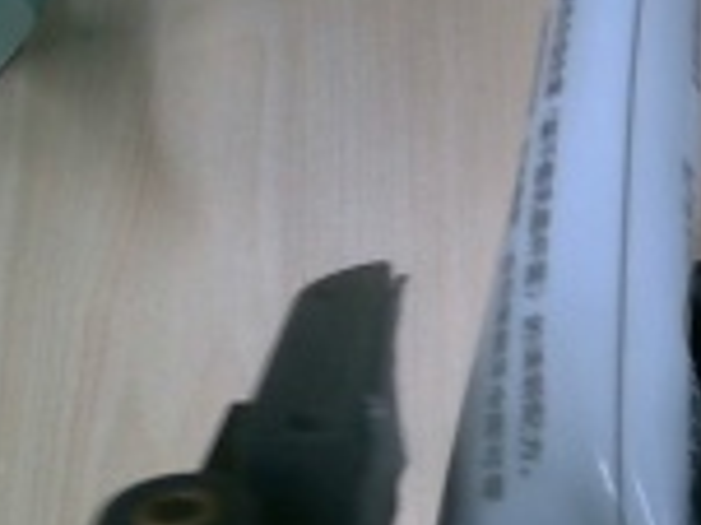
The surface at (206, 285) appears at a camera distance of 0.229 m.
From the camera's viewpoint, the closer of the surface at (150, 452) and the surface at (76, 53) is the surface at (150, 452).
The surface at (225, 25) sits 0.247 m from the camera.
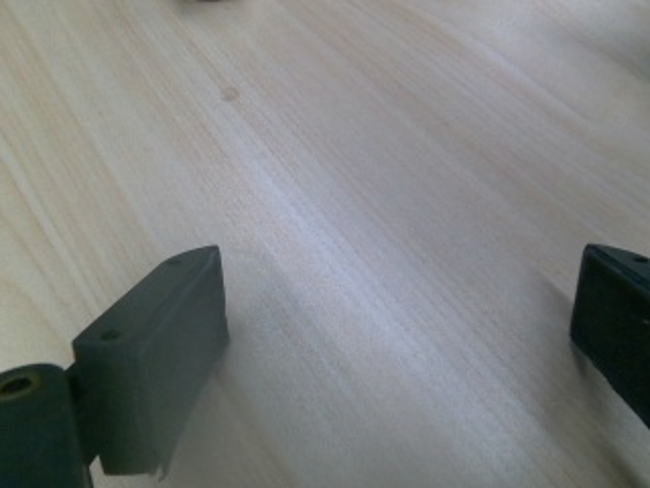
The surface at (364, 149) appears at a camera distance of 0.128 m.
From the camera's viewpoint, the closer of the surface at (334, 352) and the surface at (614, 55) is the surface at (334, 352).
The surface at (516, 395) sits 0.092 m from the camera.
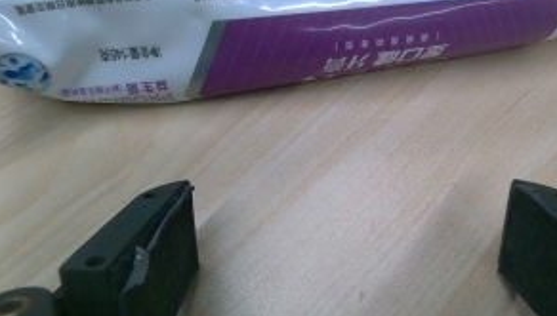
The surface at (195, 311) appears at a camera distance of 0.101 m.
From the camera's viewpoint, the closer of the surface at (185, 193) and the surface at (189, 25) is the surface at (185, 193).
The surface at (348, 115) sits 0.128 m from the camera.
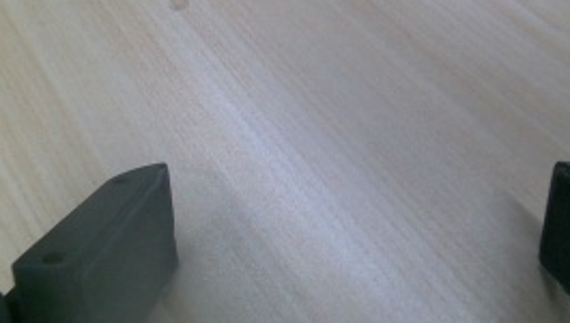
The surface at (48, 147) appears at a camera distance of 0.120 m.
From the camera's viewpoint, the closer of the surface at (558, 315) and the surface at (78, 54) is the surface at (558, 315).
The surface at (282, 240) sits 0.104 m from the camera.
